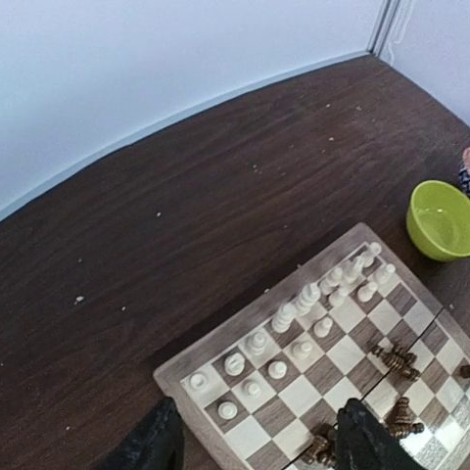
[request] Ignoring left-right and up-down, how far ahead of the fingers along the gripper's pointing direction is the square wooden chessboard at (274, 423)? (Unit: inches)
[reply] 4.5 in
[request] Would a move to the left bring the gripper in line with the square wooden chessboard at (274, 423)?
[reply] no
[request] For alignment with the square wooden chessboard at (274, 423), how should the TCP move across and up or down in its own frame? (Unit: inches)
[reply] right: 0.5 in; down: 6.7 in
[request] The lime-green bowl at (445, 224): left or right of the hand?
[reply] right
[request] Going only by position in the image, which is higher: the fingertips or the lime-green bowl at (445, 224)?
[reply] the lime-green bowl at (445, 224)
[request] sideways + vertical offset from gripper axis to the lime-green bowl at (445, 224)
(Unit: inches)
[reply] right: 10.2 in; down: 2.2 in
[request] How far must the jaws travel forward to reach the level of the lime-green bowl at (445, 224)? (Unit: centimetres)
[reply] 32.4 cm
